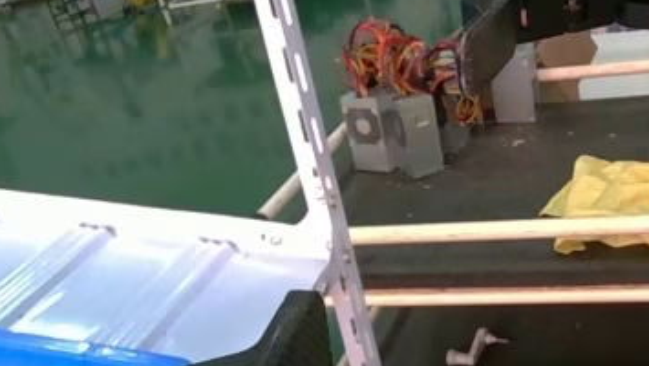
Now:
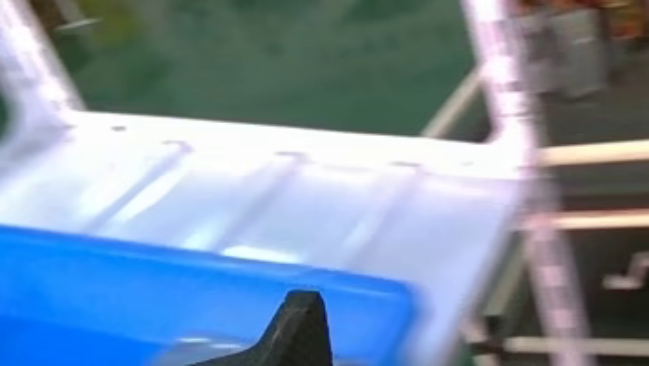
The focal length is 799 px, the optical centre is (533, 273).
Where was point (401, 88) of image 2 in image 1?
[262, 157]
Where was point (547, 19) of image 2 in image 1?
[387, 102]
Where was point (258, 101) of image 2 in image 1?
[102, 163]
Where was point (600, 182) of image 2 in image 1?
[431, 260]
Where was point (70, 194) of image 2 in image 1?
out of view
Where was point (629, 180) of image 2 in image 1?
[459, 259]
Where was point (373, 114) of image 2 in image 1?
[226, 182]
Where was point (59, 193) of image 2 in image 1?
out of view
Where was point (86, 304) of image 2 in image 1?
out of view
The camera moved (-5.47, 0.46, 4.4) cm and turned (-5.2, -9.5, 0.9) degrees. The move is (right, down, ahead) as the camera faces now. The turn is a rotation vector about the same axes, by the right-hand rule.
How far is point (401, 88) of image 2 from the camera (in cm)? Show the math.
Same point in image 1: (262, 157)
Lens distortion: small
With the camera's turn undone = (262, 157) rotated by (5.2, 9.5, -0.9) degrees = (398, 91)
Parallax in x = 398 - 401 = -3 px, too small to triangulate
Depth by eye ≈ 392.4 cm
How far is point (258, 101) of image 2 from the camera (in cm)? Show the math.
Same point in image 1: (102, 163)
Lens distortion: small
With the camera's turn undone = (102, 163) rotated by (5.2, 9.5, -0.9) degrees = (253, 104)
Parallax in x = 253 - 258 = -5 px, too small to triangulate
Depth by eye ≈ 396.5 cm
